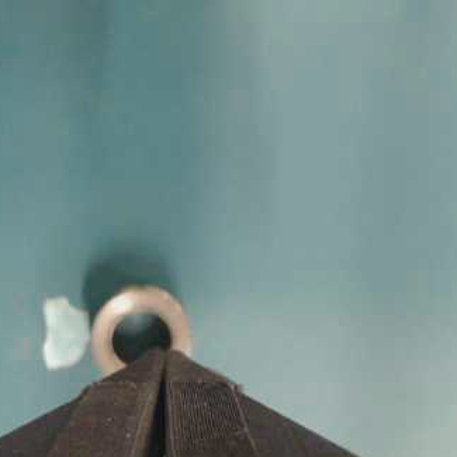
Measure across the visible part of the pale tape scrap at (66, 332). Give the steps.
Real size ≈ 1.6 cm
Edge pixels: (66, 298), (66, 367)
Size in the image = 367 − 298 = 69 px
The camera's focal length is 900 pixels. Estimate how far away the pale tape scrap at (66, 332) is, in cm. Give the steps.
Depth = focal length × real size ÷ size in the image = 900 × 1.6 ÷ 69 = 20.9 cm
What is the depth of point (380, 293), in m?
0.210
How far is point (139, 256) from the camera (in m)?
0.205
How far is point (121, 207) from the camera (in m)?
0.203
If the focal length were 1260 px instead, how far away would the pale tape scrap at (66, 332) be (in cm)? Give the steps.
Depth = focal length × real size ÷ size in the image = 1260 × 1.6 ÷ 69 = 29.2 cm
